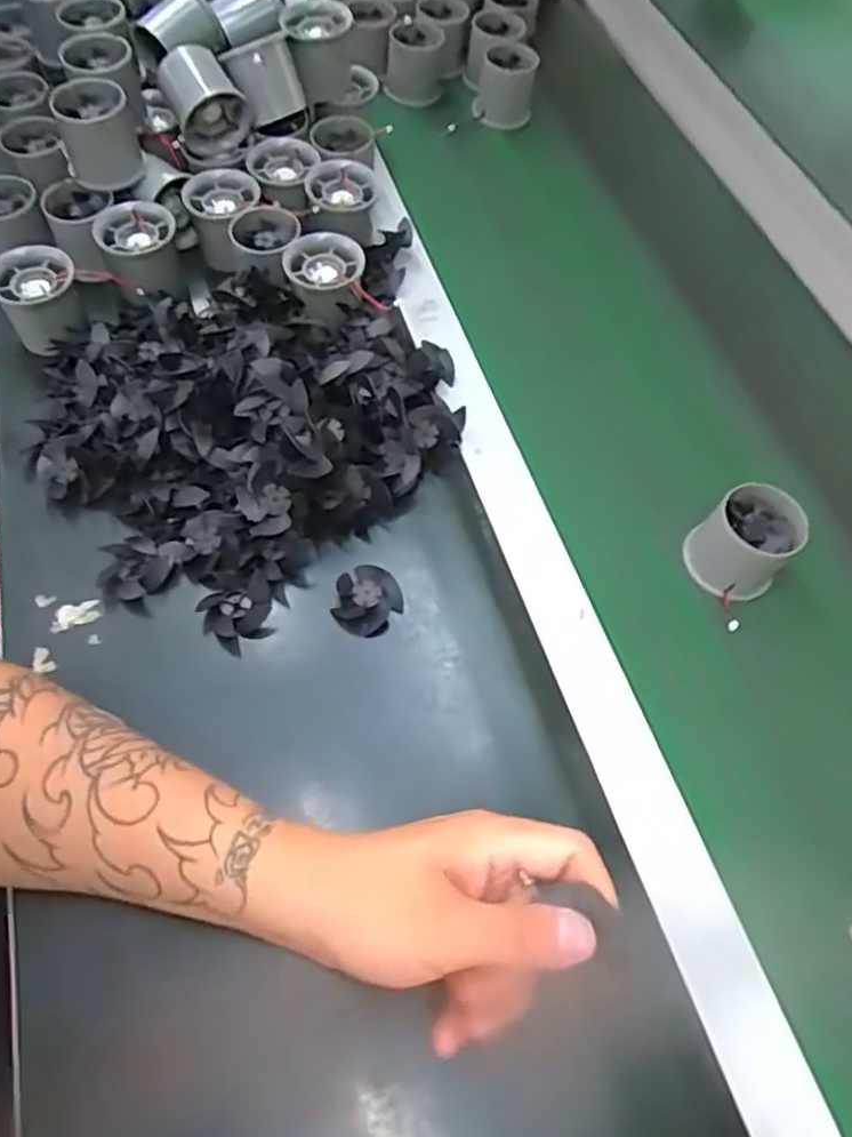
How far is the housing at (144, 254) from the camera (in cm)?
56.4
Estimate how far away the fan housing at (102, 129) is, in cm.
55.4
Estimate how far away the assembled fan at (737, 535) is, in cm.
45.9
